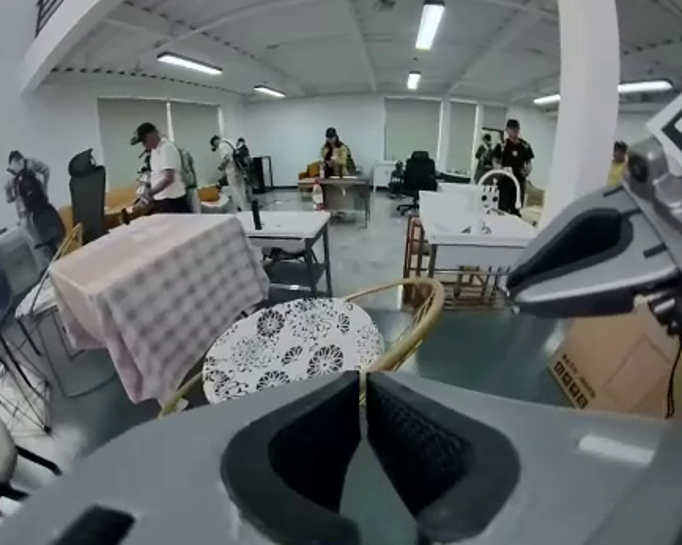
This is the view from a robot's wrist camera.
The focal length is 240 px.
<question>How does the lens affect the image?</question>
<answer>Wide-angle, fisheye distortion</answer>
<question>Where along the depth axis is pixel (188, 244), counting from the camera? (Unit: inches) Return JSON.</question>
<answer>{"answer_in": 29.4}</answer>
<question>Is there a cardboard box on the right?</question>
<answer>Yes, a brown cardboard box is on the right.</answer>
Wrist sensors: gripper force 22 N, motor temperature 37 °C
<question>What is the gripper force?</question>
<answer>The gripper force is 22 N.</answer>
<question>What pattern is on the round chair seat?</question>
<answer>Floral</answer>
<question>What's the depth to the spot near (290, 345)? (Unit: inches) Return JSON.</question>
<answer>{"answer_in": 23.5}</answer>
